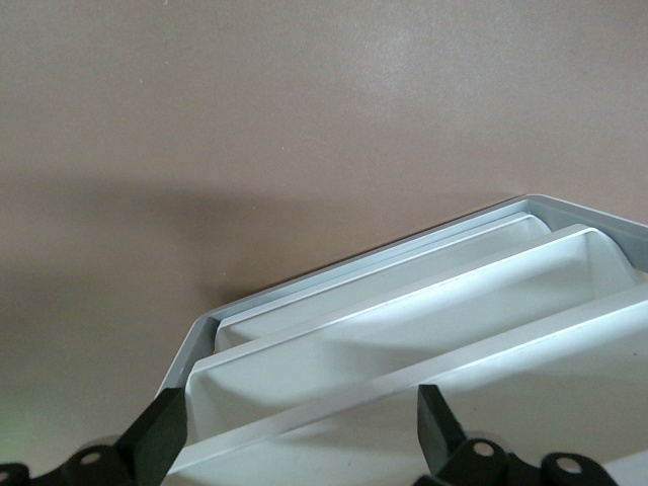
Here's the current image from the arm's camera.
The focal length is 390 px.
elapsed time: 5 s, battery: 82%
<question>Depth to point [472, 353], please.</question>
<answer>I'd say 0.164 meters.</answer>
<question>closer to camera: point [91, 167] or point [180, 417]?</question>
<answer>It looks like point [180, 417] is nearer.</answer>
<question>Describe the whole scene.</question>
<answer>A white plastic object with several open, stepped compartments and a grey outer frame sits against a plain brownish surface. Two black gripper fingers with round holes reach in from the bottom edge. A soft shadow falls across the surface to the left of the object.</answer>
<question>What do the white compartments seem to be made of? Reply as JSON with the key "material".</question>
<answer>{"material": "plastic"}</answer>
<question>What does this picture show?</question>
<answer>It shows a close view of a white, tiered plastic unit in a grey frame on a plain brownish surface, with black gripper fingers at the bottom.</answer>
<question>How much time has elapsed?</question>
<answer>The elapsed time is 5 s.</answer>
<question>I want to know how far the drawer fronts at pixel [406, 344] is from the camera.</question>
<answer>I'd estimate 0.240 meters.</answer>
